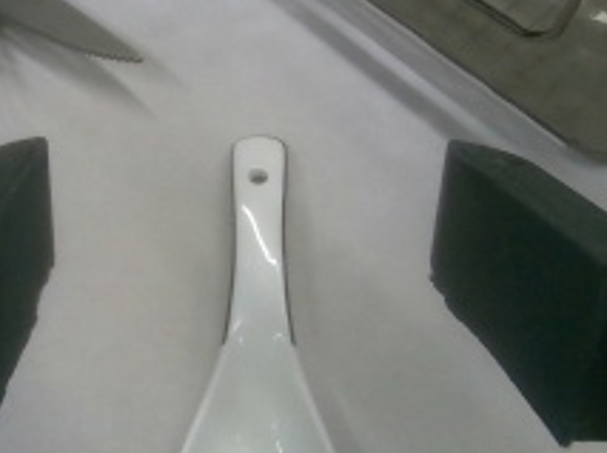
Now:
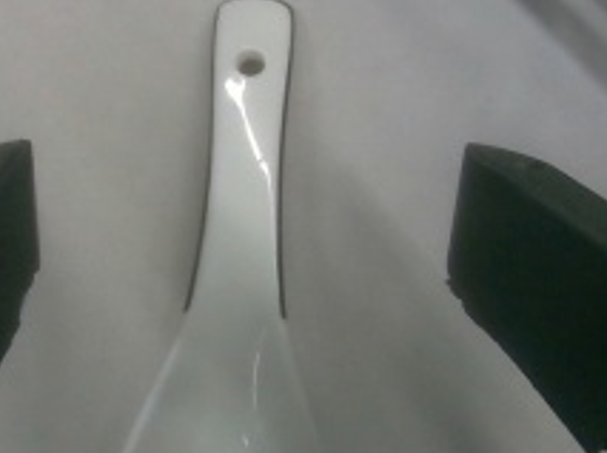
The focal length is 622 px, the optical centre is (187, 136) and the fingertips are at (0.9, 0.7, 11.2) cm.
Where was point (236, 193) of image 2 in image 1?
[254, 258]
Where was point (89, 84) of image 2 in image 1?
[144, 199]
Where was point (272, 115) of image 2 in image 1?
[275, 208]
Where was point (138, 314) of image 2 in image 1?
[185, 357]
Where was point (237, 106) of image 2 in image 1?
[251, 204]
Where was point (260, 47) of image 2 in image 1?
[264, 166]
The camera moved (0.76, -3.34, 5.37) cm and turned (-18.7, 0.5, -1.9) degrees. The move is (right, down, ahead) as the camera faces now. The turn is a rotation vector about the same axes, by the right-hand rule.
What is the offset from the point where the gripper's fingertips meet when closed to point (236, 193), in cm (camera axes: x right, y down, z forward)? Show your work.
Match in image 1: (254, 258)
Lens distortion: small
Corrected for the turn = (254, 258) rotated by (18.7, -0.5, 1.9) degrees = (247, 55)
Parallax in y = 55 - 193 = -138 px
Pixels from centre = 55 - 136 = -81 px
Depth = (focal length · move down - pixels from centre · move ahead) / parallax = (622 · (-3.34) - (-81) · 5.37) / (-138) = (-2077.48 - (-434.97)) / (-138) = -1642.51 / (-138) = 11.9 cm
Right of the camera = (x - centre x) · depth / focal length = (236 - 187) · 11.9 / 622 = 0.9 cm
Down from the camera = (y - centre y) · depth / focal length = (193 - 136) · 11.9 / 622 = 1.1 cm
From the fingertips = (right, down, depth) - fingertips = (0.9, 1.1, 11.9) - (0.9, 0.7, 11.2) = (0.0, 0.4, 0.7) cm
If I closed now, would that point be between the fingertips? yes
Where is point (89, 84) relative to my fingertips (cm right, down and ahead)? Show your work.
Match in image 1: (144, 199)
Lens distortion: small
Corrected for the turn = (144, 199) rotated by (18.7, -0.5, 1.9) degrees = (139, -8)
Parallax in y = -8 - 84 = -92 px
Pixels from centre = -8 - 136 = -144 px
Depth = (focal length · move down - pixels from centre · move ahead) / parallax = (622 · (-3.34) - (-144) · 5.37) / (-92) = (-2077.48 - (-773.28)) / (-92) = -1304.2 / (-92) = 14.2 cm
Right of the camera = (x - centre x) · depth / focal length = (89 - 187) · 14.2 / 622 = -2.2 cm
Down from the camera = (y - centre y) · depth / focal length = (84 - 136) · 14.2 / 622 = -1.2 cm
From the fingertips = (right, down, depth) - fingertips = (-2.2, -1.2, 14.2) - (0.9, 0.7, 11.2) = (-3.1, -1.9, 3.0) cm
If I closed now, would that point be between the fingertips? no
